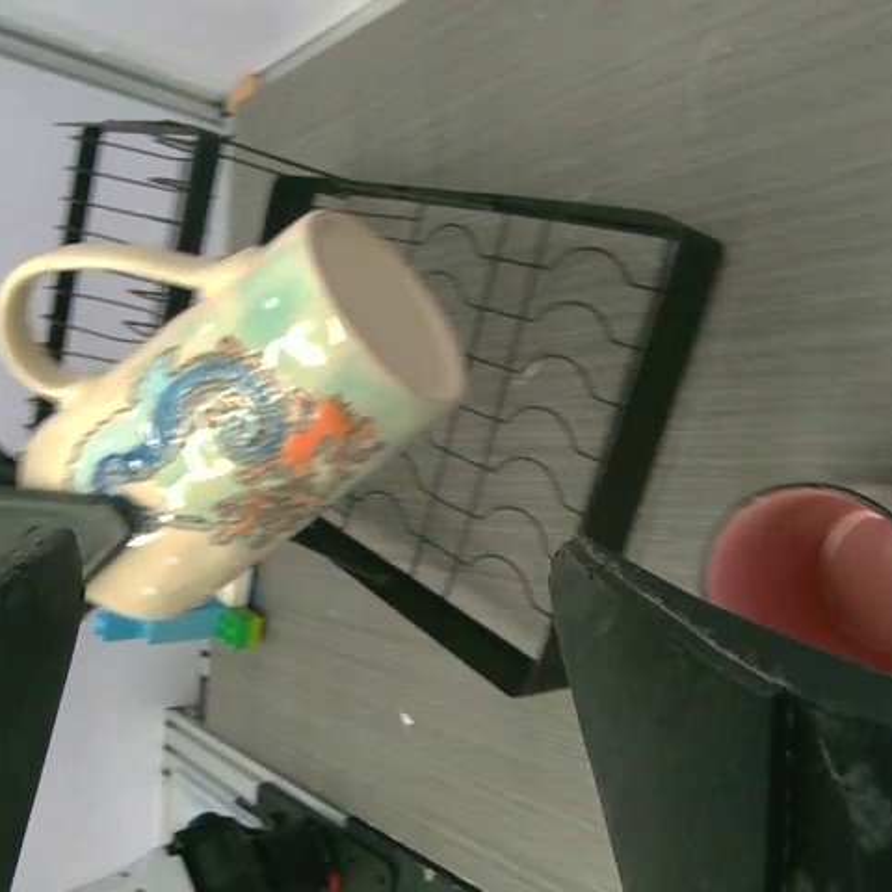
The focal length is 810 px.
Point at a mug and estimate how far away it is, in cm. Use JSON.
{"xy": [298, 376], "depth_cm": 22.6}
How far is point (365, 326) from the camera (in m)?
0.224
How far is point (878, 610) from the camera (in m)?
0.384
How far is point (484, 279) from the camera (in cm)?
57.3
